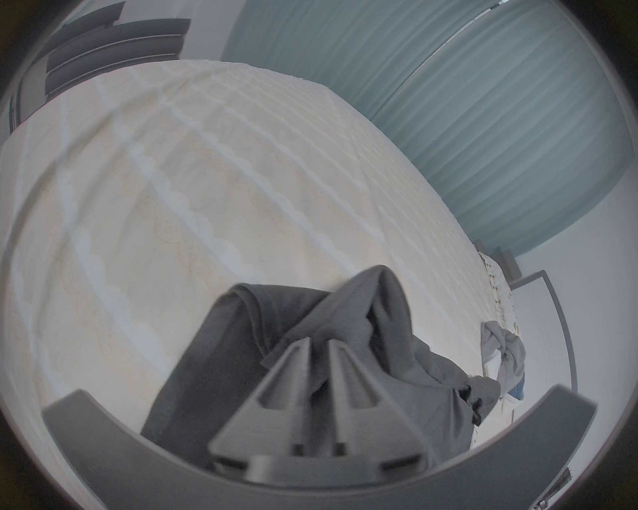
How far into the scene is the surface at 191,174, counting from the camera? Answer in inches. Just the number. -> 4.7
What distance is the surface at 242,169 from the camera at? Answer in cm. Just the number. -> 15.0
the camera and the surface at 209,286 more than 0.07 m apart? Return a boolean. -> True
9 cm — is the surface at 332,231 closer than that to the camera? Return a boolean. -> False
